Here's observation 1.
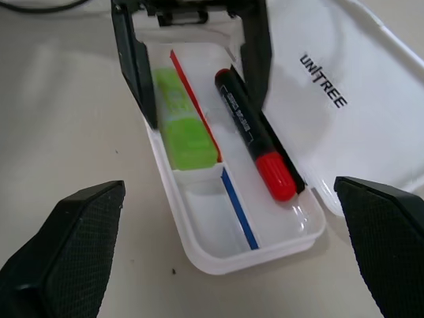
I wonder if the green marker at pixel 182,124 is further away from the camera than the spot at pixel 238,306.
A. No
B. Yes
B.
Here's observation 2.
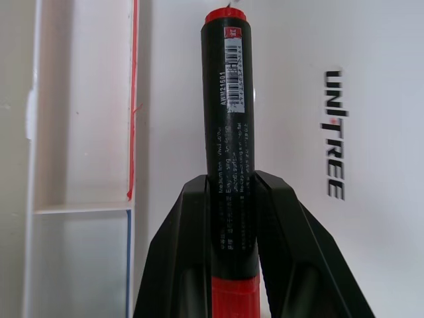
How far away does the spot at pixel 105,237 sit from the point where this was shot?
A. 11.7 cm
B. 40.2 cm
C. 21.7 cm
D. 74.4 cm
A.
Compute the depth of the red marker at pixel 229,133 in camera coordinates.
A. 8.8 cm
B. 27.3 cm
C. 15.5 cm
A.
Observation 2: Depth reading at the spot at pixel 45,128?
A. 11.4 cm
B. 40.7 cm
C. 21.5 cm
A.
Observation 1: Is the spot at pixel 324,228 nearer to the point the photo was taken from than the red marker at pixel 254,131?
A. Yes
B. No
A.
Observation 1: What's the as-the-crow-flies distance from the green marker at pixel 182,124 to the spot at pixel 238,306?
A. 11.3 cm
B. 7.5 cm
A.
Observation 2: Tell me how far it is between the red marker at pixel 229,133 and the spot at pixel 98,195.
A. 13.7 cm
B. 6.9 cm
B.
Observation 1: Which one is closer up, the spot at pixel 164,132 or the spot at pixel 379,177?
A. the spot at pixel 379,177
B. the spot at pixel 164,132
A.
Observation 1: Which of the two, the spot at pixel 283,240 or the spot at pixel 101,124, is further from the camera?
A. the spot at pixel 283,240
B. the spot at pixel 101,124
B.
